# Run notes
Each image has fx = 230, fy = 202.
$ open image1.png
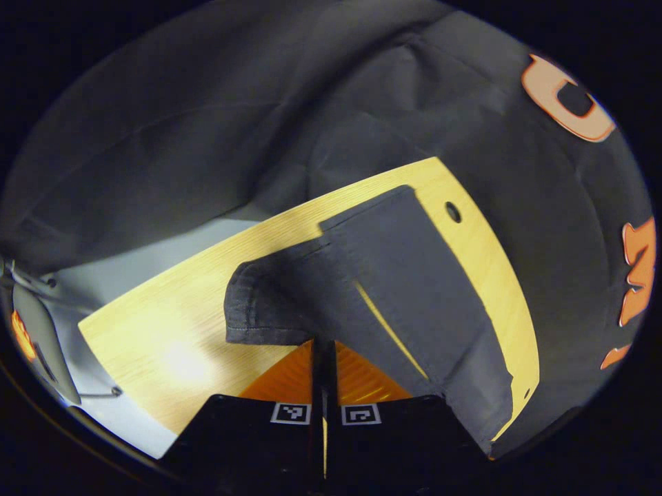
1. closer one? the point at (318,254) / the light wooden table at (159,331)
the light wooden table at (159,331)
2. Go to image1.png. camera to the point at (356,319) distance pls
around 271 millimetres
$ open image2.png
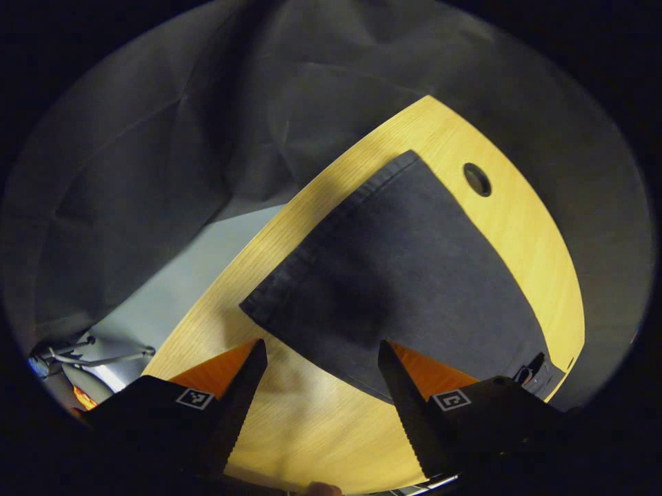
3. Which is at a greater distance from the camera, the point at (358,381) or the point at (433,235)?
the point at (433,235)
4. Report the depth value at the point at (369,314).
around 214 millimetres
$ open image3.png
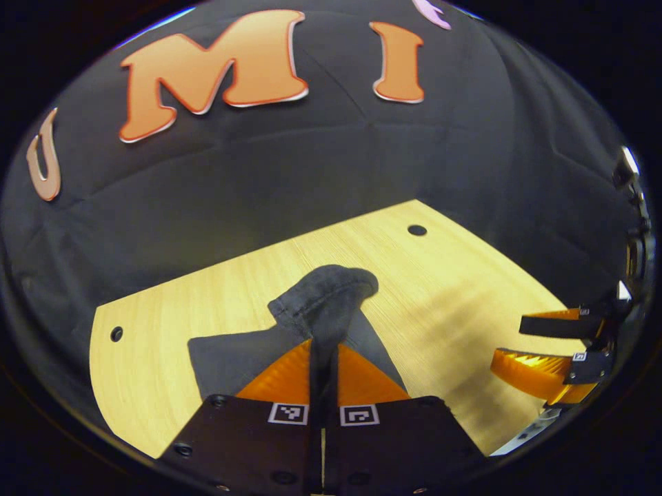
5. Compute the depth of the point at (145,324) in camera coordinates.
around 411 millimetres
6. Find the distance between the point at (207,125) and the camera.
around 346 millimetres
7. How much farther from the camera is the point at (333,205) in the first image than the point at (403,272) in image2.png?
96 millimetres
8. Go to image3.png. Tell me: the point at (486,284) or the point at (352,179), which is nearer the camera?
the point at (486,284)
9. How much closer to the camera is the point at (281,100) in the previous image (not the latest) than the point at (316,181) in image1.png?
415 millimetres
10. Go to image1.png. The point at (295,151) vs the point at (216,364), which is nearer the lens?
the point at (216,364)
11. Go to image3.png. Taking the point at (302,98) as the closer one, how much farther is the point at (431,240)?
around 201 millimetres
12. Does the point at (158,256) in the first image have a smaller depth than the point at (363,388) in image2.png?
no
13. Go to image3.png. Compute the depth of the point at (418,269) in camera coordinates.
around 502 millimetres
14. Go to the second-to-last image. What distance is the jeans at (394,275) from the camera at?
around 229 millimetres
